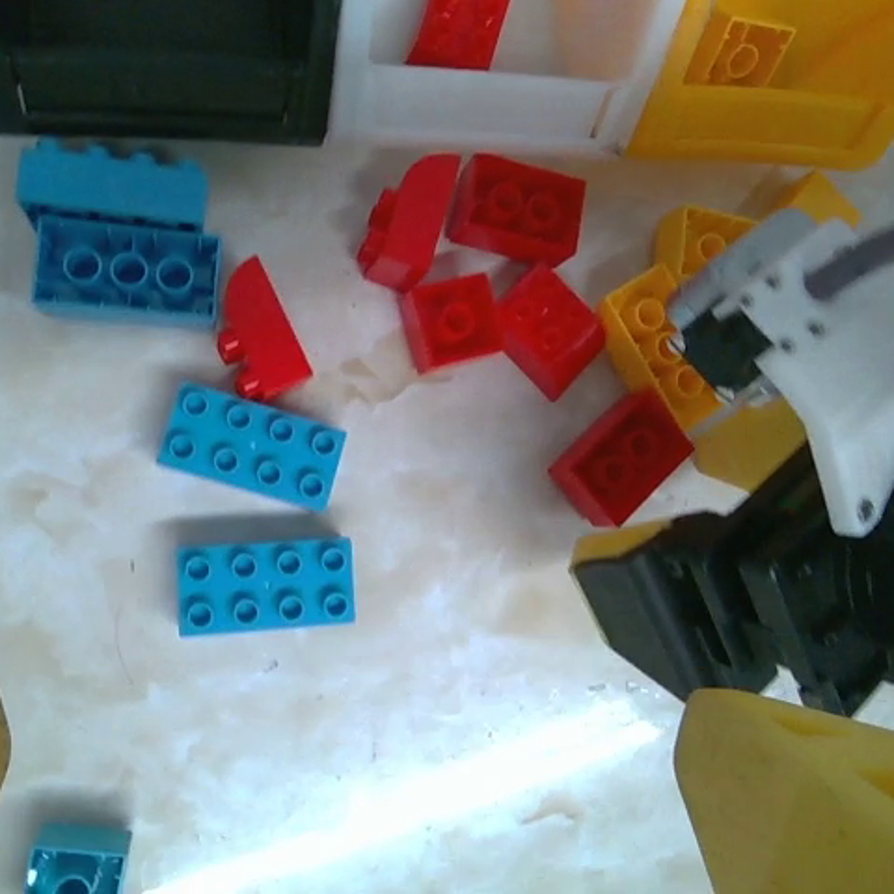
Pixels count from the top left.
Query: Taking depth into account, what's the distance between the small blue brick seen at x=235, y=587 and the red lego seen at x=634, y=447?
Result: 0.168 m.
Query: What does the red lego seen at x=634, y=447 measure across?
Result: 0.036 m.
Query: Measure the width of the small blue brick seen at x=235, y=587 from the image.
Result: 0.031 m.
Query: How long is the small blue brick seen at x=235, y=587, measured along its longest visible side?
Result: 0.062 m.
